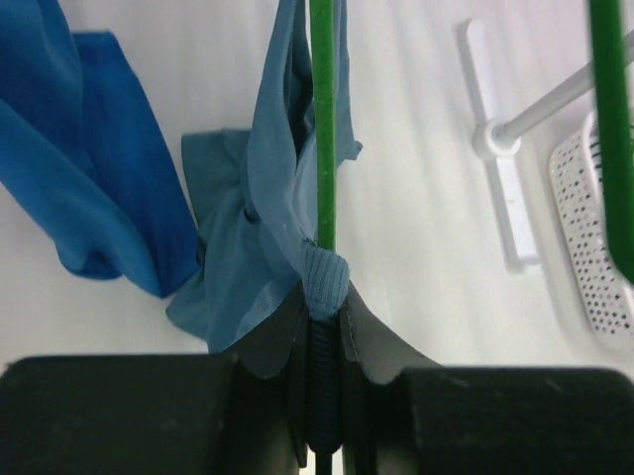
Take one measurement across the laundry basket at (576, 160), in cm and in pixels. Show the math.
Physical size ≈ 28.4 cm
Edges: (570, 138), (618, 351)
Size in pixels = √((618 - 570)² + (351 - 138)²) = 218 px
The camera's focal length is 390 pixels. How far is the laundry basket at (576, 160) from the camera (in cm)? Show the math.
Distance from the camera = focal length · physical size / size in pixels = 390 · 28.4 / 218 = 50.8 cm
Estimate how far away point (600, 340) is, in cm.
52.7
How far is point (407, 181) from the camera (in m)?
0.504
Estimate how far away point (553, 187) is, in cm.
55.2
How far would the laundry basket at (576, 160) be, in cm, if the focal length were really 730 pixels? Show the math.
Distance from the camera = focal length · physical size / size in pixels = 730 · 28.4 / 218 = 95.1 cm
